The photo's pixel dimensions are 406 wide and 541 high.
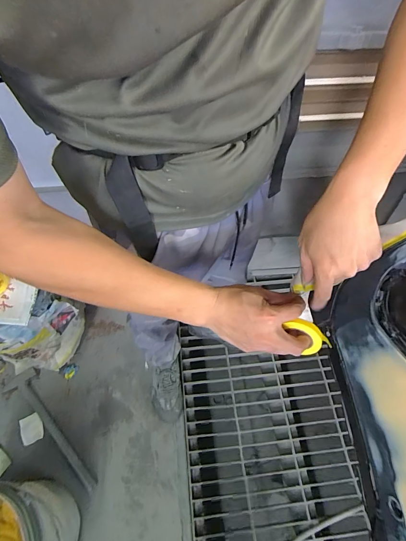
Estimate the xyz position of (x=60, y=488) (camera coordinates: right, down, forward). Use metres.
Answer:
(-0.411, 0.632, 0.863)

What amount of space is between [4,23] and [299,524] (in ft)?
3.928

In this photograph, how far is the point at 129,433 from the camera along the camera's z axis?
0.966 m

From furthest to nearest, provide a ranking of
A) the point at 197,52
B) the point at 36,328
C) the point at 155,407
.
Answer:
the point at 155,407, the point at 36,328, the point at 197,52

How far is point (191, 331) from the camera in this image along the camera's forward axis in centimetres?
115.9

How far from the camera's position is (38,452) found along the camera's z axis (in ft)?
3.020

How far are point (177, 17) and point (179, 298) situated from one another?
263 mm

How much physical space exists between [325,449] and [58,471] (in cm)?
85.2

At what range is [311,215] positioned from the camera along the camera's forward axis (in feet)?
1.170

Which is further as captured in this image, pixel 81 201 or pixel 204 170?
pixel 81 201

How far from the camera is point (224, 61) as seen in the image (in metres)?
0.228

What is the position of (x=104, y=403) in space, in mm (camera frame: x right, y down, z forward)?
(-334, 452, 1016)

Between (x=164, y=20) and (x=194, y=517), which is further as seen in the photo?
(x=194, y=517)

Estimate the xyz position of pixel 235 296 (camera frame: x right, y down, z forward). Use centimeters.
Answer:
(4.2, 3.4, 39.0)

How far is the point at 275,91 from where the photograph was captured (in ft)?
0.920

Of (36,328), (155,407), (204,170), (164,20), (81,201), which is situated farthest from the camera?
(155,407)

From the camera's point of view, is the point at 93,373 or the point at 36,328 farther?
the point at 93,373

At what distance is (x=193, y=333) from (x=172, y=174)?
906 mm

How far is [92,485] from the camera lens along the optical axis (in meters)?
0.884

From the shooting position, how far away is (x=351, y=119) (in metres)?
0.628

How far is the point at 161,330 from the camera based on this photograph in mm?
686

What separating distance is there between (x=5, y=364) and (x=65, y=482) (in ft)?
1.502
